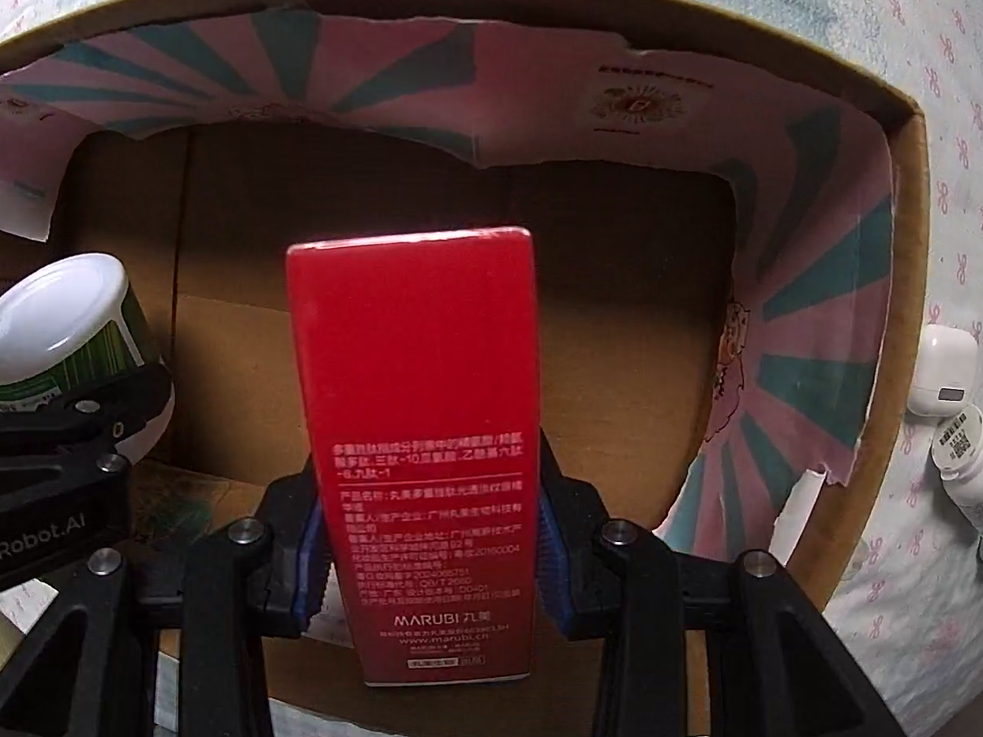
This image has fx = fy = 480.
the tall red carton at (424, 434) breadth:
4.0 cm.
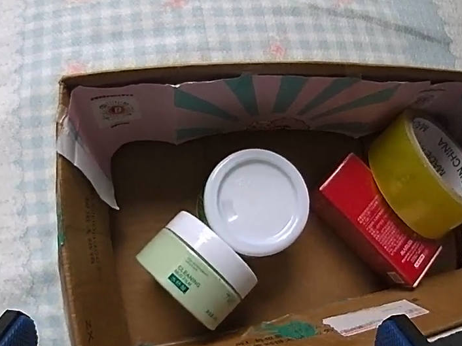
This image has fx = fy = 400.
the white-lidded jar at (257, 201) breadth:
6.9 cm.
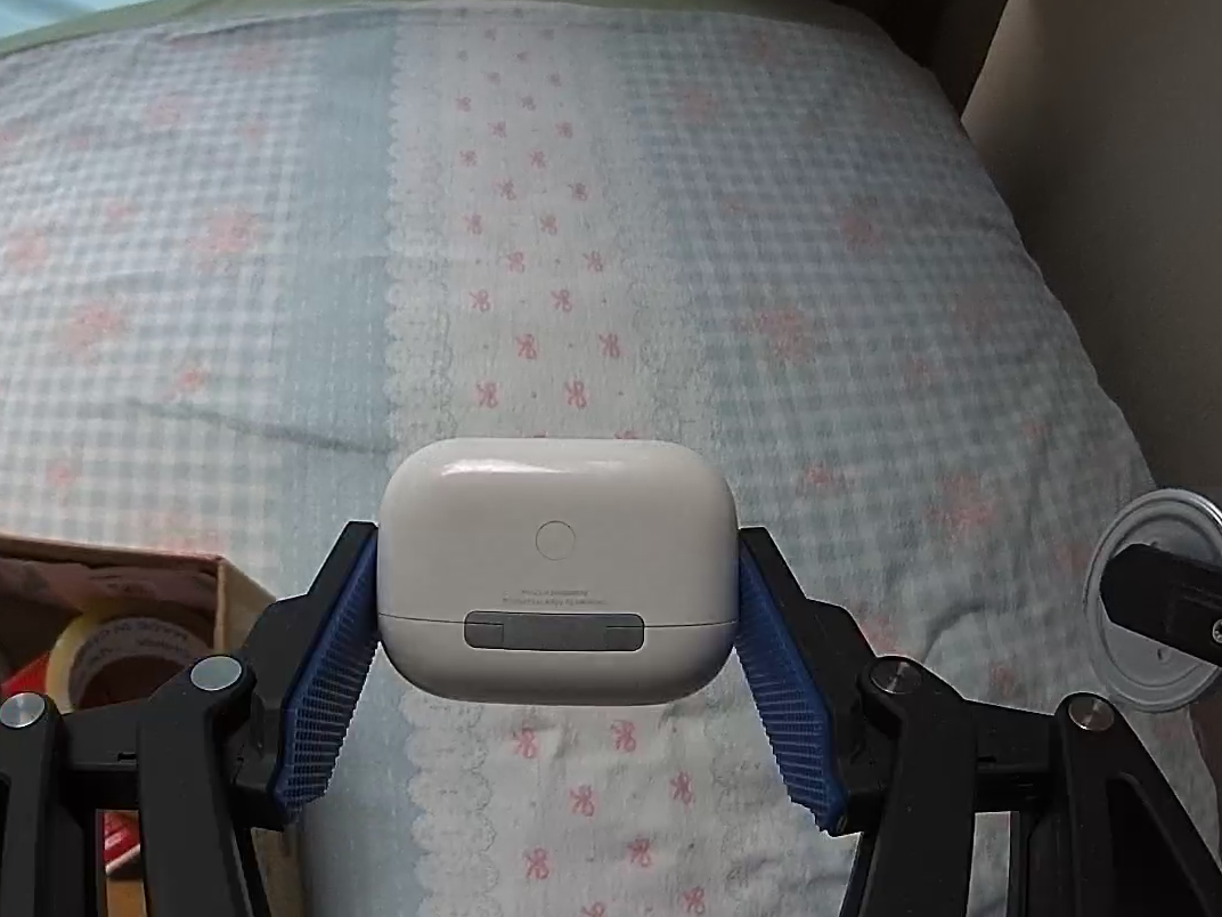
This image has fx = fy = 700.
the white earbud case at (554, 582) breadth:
5.5 cm.
